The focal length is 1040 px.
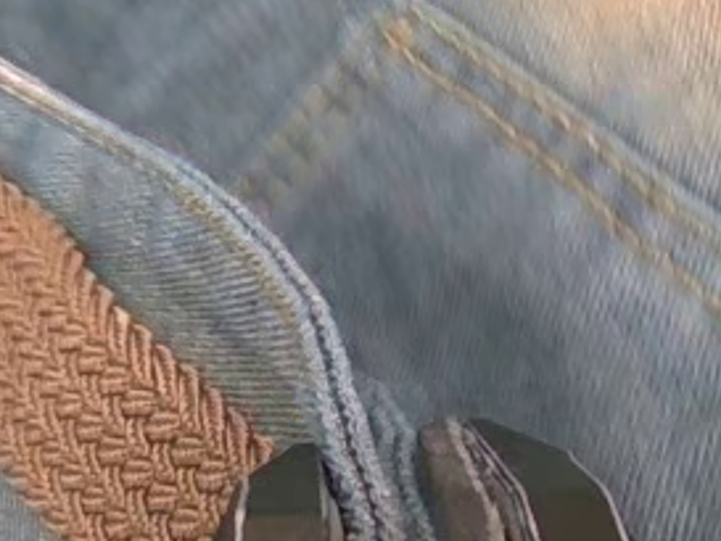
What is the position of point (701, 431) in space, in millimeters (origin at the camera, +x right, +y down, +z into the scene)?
(33, 16, 99)

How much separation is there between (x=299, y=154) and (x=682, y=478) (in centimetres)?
6.5

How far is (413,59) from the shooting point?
131 mm

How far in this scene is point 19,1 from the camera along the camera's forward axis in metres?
0.157

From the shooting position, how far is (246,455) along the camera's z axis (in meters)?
0.097

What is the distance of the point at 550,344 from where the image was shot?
110mm

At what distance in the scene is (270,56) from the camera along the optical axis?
14.4 centimetres

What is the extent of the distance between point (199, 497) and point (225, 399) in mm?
10

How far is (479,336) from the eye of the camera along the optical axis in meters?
0.115

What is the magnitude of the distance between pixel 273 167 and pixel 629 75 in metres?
0.047

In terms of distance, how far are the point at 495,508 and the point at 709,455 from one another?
0.032 metres

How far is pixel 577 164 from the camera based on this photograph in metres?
0.115

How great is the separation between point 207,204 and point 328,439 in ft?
0.116

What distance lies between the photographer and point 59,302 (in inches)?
4.49

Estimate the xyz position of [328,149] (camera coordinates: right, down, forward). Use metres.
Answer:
(-0.004, -0.015, 0.135)

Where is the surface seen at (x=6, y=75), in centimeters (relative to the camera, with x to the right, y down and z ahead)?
(-4.6, -2.5, 13.5)

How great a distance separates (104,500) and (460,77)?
6.5cm

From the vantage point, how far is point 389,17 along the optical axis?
0.136 metres
